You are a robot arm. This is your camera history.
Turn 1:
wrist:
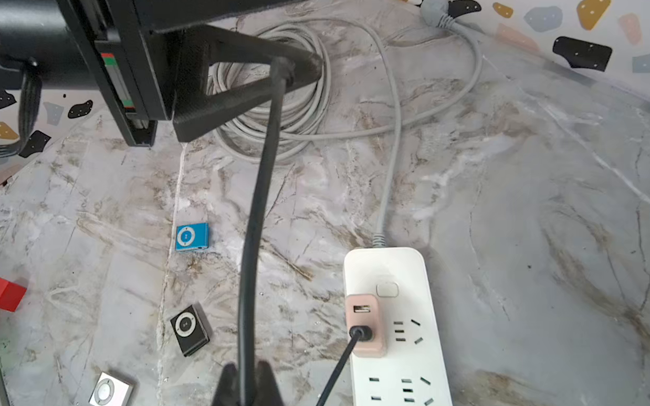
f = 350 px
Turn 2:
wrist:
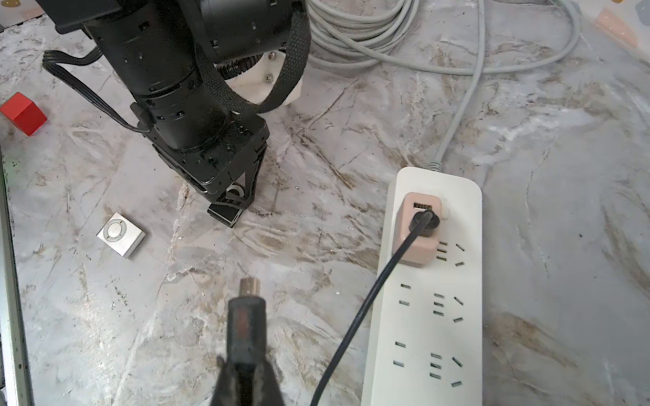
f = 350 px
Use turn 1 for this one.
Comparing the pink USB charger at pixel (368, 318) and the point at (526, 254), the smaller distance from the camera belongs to the pink USB charger at pixel (368, 318).
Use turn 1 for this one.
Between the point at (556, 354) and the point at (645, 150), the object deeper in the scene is the point at (645, 150).
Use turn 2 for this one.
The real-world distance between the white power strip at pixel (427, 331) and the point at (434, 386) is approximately 1.3 in.
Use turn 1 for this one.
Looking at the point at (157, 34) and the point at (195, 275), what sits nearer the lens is the point at (157, 34).
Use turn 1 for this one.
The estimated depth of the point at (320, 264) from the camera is 15.4 in.
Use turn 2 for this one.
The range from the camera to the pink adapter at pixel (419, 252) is 11.1 in.
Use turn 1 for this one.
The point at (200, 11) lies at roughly 4.7 in from the camera.
